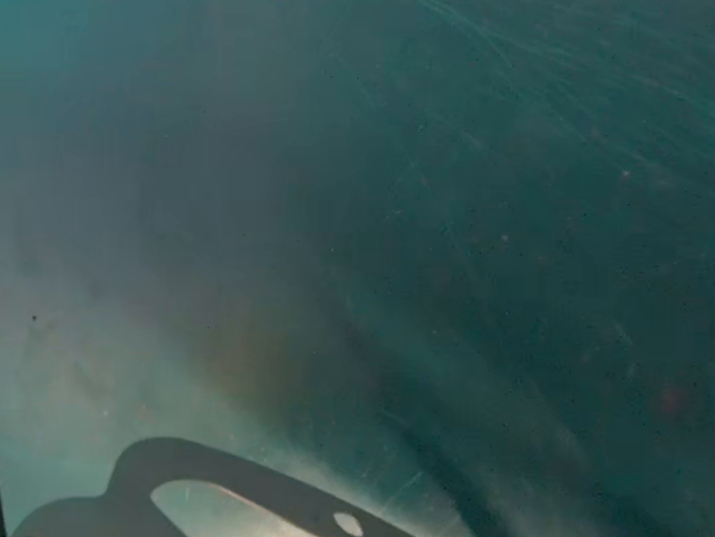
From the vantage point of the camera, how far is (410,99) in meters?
0.23

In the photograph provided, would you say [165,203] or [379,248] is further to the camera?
[165,203]

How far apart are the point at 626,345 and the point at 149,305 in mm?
169

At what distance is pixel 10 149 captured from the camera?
0.34 metres

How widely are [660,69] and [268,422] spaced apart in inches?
5.82

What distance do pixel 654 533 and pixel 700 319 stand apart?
0.159 feet

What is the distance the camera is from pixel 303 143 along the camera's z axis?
251 millimetres

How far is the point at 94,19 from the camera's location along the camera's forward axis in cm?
32.3

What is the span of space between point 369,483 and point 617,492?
2.57 inches

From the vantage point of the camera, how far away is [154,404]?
266mm

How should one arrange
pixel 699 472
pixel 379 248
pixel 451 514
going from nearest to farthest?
1. pixel 699 472
2. pixel 451 514
3. pixel 379 248

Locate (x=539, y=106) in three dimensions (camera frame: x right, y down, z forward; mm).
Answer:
(48, -43, 216)

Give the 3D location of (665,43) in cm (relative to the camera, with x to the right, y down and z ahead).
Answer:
(7.4, -5.4, 20.4)

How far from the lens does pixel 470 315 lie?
21.5 cm

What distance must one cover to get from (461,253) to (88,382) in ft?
0.55

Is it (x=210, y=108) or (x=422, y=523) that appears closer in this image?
(x=422, y=523)

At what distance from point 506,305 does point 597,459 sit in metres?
0.04

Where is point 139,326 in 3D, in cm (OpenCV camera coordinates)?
(-9.2, 2.2, 27.6)

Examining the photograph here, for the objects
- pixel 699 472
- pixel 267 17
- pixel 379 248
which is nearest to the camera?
pixel 699 472

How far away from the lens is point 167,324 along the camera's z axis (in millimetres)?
268

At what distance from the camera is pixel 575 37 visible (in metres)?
0.21

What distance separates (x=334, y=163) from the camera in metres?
0.24

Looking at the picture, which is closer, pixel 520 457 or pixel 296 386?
pixel 520 457
